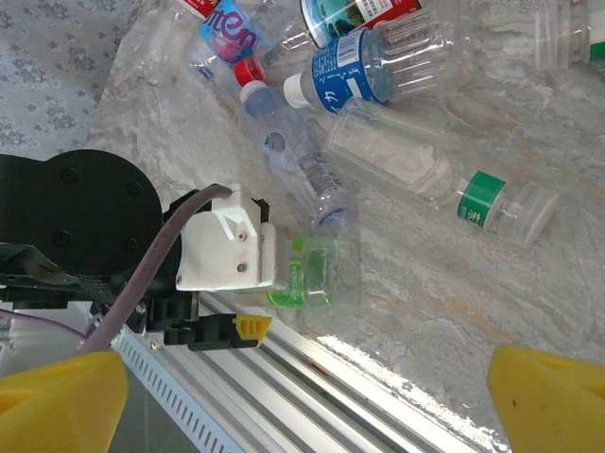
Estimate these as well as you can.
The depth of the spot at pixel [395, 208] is 31.2 cm.
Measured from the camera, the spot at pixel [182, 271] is 19.8 cm away.
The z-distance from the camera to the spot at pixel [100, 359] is 8.4 cm.
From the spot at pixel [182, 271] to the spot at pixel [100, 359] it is 11.5 cm.
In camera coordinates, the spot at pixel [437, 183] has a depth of 24.1 cm.
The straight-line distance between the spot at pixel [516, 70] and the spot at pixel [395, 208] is 13.7 cm.
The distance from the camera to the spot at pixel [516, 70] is 27.5 cm.
